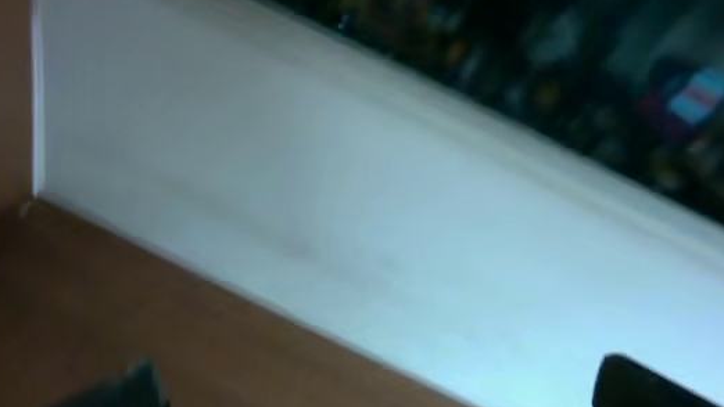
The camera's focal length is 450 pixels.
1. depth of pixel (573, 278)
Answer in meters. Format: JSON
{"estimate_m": 0.531}
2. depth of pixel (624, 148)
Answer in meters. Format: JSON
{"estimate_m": 0.530}
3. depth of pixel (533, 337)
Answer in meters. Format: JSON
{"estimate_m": 0.586}
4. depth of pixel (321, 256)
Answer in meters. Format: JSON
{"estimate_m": 0.622}
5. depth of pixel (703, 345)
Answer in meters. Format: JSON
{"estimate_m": 0.522}
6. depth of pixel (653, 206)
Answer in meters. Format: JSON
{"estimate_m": 0.471}
